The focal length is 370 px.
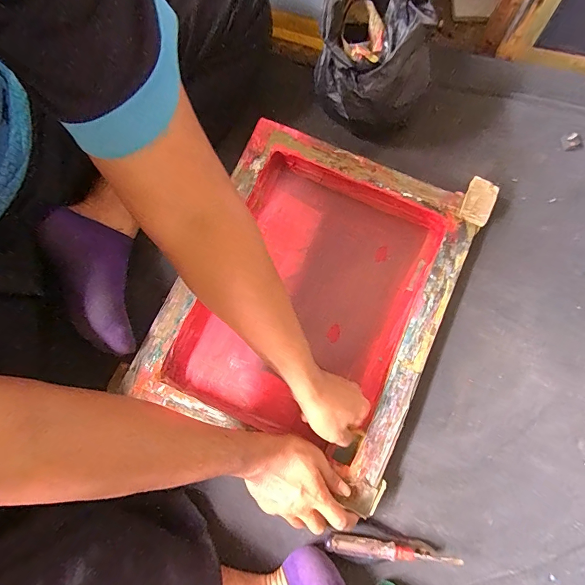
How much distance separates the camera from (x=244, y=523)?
1.633 feet

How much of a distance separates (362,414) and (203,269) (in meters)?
0.28

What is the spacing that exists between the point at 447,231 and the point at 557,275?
193 mm

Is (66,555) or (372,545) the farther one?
(372,545)

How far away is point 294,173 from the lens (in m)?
0.60

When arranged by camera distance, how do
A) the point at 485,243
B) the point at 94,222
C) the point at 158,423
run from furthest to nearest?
the point at 485,243 > the point at 94,222 > the point at 158,423

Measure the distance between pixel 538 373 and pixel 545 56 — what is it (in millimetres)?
648

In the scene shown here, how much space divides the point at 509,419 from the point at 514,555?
0.560 feet

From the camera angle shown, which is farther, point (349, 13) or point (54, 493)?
point (349, 13)

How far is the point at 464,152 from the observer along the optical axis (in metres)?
0.61

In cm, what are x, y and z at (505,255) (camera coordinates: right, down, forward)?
(33.7, -5.9, 59.0)

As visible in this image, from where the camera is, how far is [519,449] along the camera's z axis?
528 millimetres

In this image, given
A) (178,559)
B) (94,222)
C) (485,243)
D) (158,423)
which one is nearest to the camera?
(158,423)

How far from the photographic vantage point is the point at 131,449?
0.34 metres

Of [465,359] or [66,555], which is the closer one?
[66,555]

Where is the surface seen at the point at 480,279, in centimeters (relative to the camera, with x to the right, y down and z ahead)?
(29.1, -2.0, 57.8)

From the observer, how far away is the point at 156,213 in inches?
12.33

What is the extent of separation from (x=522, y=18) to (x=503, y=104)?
0.790 feet

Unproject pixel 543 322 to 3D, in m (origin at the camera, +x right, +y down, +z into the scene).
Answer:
(0.380, 0.046, 0.565)

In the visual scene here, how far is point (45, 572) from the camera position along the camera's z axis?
1.183 feet

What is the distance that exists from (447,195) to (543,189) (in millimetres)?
171

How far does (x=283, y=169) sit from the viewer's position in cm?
59.7

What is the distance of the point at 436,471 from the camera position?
1.712 ft
